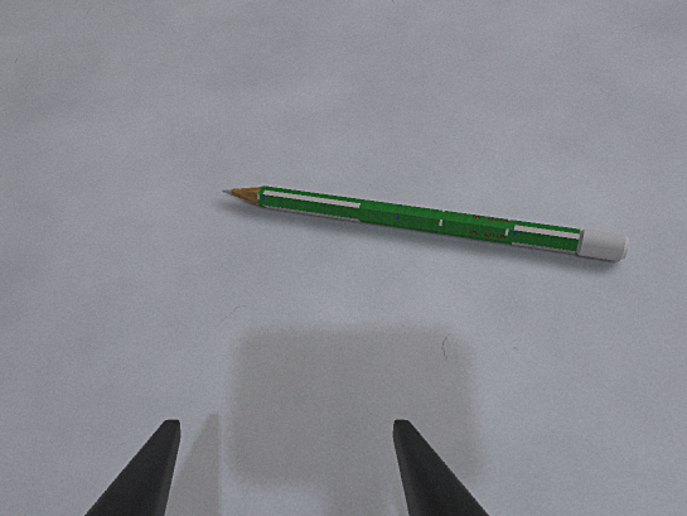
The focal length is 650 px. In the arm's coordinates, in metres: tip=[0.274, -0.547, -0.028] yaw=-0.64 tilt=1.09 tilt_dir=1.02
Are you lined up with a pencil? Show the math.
Pencil: pixel (441, 222)
Going straight down, the gripper lands at: (312, 489)
Offset right in the image ≈ 0.042 m
Offset up in the image ≈ 0.076 m
Image right, in the arm's axes = (cos(yaw), sin(yaw)) = (cos(-0.64), sin(-0.64)) = (0.802, -0.597)
Image up, in the arm's axes = (-sin(yaw), cos(yaw)) = (0.597, 0.802)
Move = offset right × image right + offset up × image up = 0.042 × (0.802, -0.597) + 0.076 × (0.597, 0.802) = (0.079, 0.036) m
Goal = tip + move = (0.274, -0.547) + (0.079, 0.036) = (0.353, -0.511) m
Length of the move = √(0.079² + 0.036²) = 0.087 m
Lined up (within 0.02 m)? 0.087 ≥ 0.02, so no
